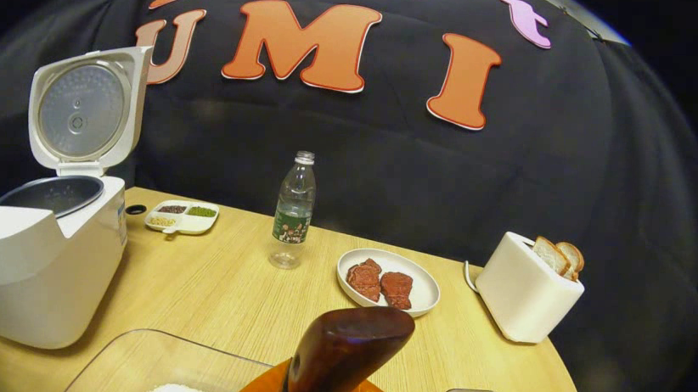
(1) Please report the distance between the lens and the point at (92, 190). In cm, please. No need to be exact. Say it as you would aloud.
Solution: Twenty-six centimetres.
(2) Less than 20 centimetres between the lens and the toaster?
Solution: No.
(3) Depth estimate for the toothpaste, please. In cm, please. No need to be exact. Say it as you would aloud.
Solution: Not found.
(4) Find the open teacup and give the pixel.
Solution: Open teacup not visible.
(5) Give the pixel coordinates of the table.
Solution: (238, 290)
